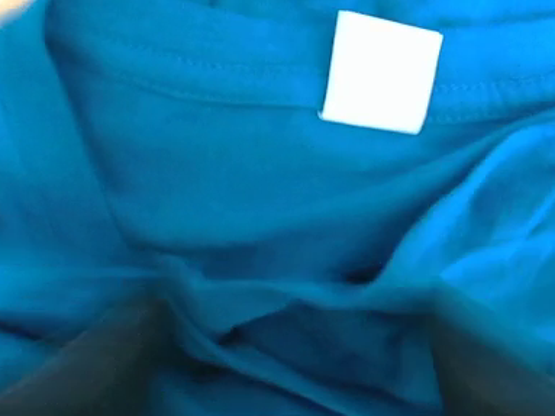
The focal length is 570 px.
### Give me the range from the camera to the point at (x=165, y=102). Measure in centimetres. No need to be exact. Spell it out.
Thirteen centimetres

### What's the camera's distance to the small white square label @ (x=380, y=73)? Measure in centimetres. No need to be exact. Spell it out.
Thirteen centimetres

### quick q: the deep teal-blue t-shirt @ (x=270, y=203) under 30 centimetres from the cam?
Yes

### depth of the point at (x=274, y=326)
Measure in centimetres. No need to be exact. Spell it out.
Fourteen centimetres

### What distance separates the point at (x=358, y=9) from the small white square label @ (x=380, y=73)? Measure in centimetres. No need to be exact. Spell it out.
Two centimetres

